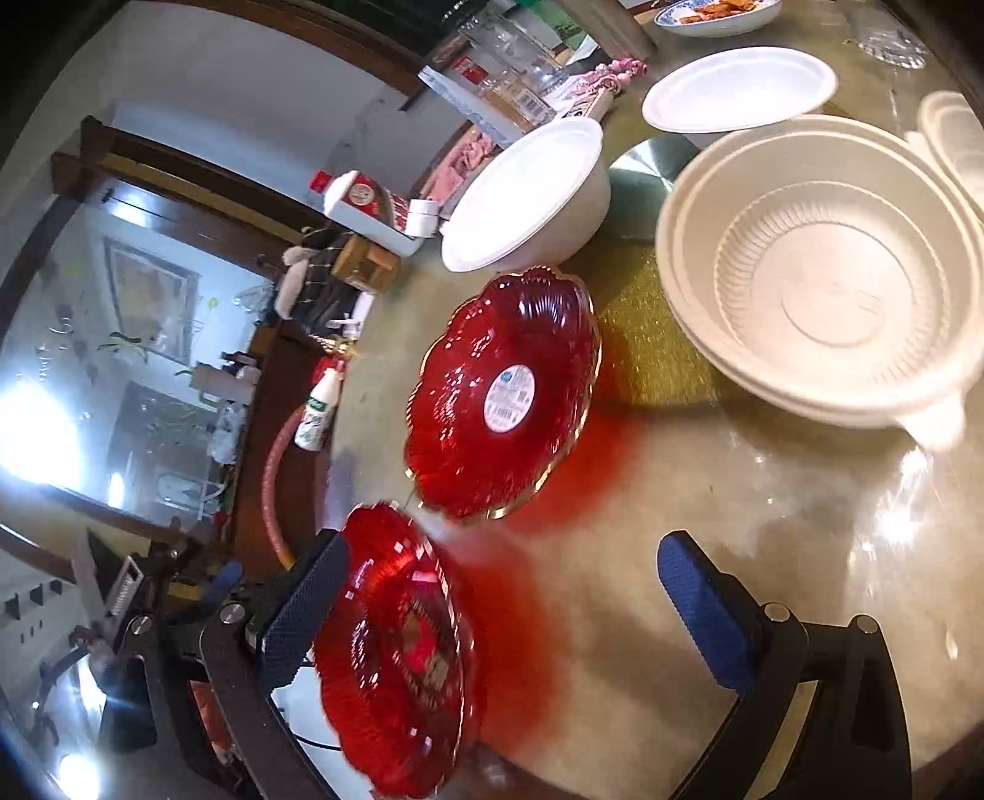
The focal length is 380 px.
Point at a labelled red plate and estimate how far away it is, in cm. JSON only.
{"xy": [503, 393], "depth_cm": 24.3}
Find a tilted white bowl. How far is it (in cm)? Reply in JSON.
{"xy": [528, 197], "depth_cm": 27.8}
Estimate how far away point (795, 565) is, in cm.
12.2
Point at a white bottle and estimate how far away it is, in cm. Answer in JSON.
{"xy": [316, 410], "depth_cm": 57.2}
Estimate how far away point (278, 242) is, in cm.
129.7
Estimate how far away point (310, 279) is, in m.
0.615
